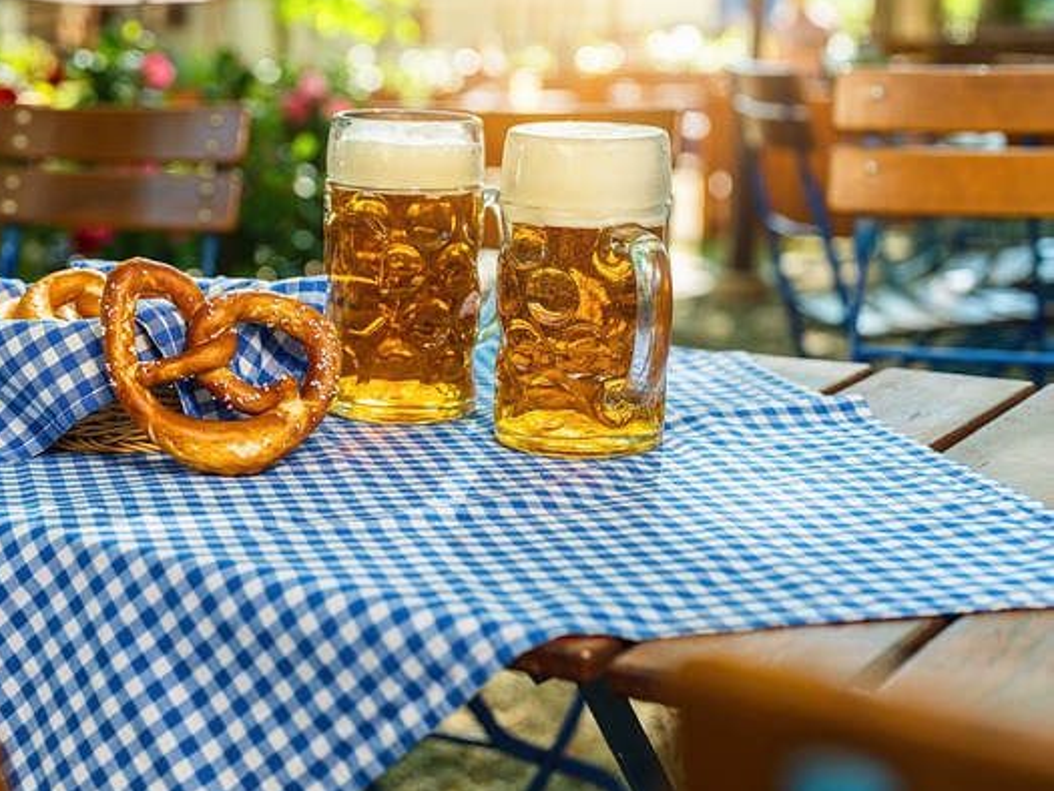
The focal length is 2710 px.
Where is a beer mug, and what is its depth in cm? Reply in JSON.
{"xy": [583, 288], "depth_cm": 158.0}
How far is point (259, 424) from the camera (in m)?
1.566
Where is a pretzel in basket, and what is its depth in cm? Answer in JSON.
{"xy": [215, 370], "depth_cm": 161.0}
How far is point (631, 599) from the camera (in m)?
1.350
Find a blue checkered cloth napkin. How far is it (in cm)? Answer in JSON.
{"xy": [47, 366], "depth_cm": 160.2}
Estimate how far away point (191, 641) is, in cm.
136.9
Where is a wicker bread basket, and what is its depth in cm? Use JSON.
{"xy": [113, 428], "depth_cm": 161.4}
